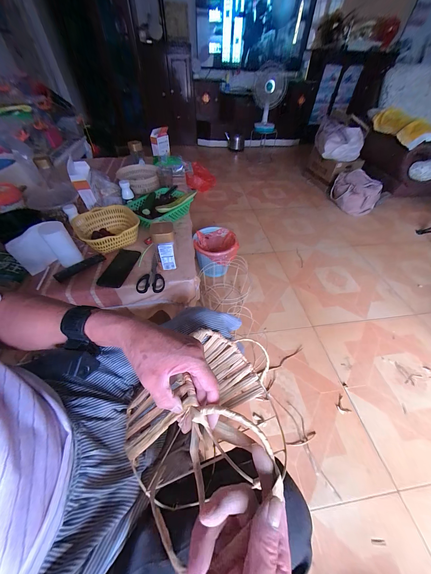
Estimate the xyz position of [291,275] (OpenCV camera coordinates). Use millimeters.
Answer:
(465, -68, 1224)

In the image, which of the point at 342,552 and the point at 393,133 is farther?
the point at 393,133

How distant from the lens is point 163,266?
0.614 metres

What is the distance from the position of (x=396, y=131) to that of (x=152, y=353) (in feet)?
7.601

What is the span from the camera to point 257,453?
0.216 m

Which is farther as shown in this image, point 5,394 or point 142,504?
point 142,504

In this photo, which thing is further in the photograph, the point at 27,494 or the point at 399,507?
the point at 399,507

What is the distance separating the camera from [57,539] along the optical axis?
0.769ft

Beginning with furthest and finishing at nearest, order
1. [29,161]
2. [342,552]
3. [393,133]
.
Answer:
[393,133]
[29,161]
[342,552]

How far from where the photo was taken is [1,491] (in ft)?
0.606

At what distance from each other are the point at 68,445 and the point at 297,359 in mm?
851

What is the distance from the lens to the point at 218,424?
254mm

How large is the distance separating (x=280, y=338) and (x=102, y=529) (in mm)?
835

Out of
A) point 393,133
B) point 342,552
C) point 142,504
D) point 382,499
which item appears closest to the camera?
point 142,504

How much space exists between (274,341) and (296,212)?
127.4 cm

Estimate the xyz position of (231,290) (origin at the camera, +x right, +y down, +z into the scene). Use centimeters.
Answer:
(9.1, 1.8, 114.2)

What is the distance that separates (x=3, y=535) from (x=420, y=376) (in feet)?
4.171

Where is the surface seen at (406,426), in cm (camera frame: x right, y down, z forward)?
(70.7, 51.6, 73.8)

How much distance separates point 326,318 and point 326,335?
10.0 centimetres

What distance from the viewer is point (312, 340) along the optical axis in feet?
3.122

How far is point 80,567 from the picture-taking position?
23.7 centimetres

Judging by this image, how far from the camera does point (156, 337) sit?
9.89 inches

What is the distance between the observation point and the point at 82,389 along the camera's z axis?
34.7 centimetres
